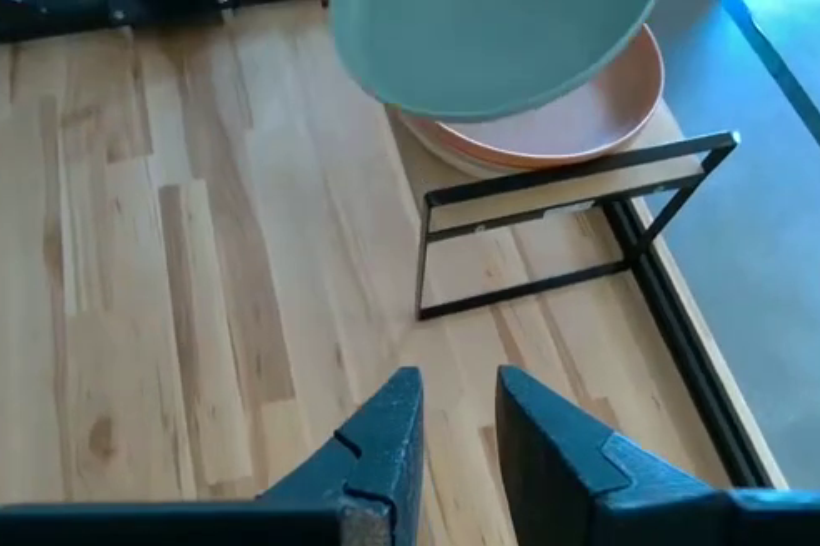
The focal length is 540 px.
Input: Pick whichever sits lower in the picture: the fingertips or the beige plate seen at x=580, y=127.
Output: The fingertips
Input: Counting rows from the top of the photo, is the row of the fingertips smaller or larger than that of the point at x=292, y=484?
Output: Smaller
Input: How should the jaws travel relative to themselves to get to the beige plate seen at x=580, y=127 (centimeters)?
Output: 10.5 right, 3.5 up, 29.6 forward
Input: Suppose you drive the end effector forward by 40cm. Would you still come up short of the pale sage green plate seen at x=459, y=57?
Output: No
